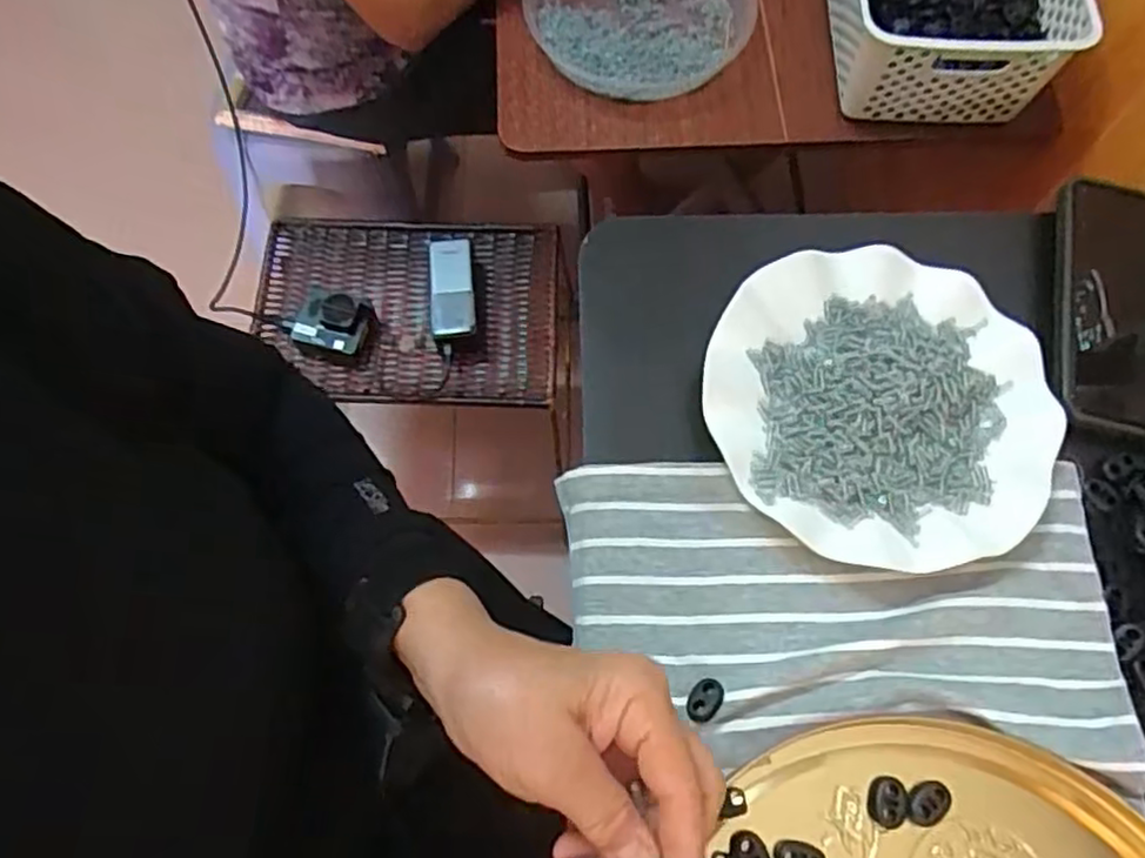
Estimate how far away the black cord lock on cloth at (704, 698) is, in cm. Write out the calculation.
Edges: (704, 678), (704, 724)
Physical span ≈ 2.2 cm
Span in pixels = 724 − 678 = 46 px
Focal length ≈ 770 px
Distance = focal length × physical span ÷ span in pixels = 770 × 2.2 ÷ 46 = 36.8 cm
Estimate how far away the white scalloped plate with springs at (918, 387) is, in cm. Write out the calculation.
Edges: (701, 412), (1066, 414)
Physical span ≈ 19.8 cm
Span in pixels = √((1066 − 701)² + (414 − 412)²) = 365 px
Distance = focal length × physical span ÷ span in pixels = 770 × 19.8 ÷ 365 = 41.8 cm
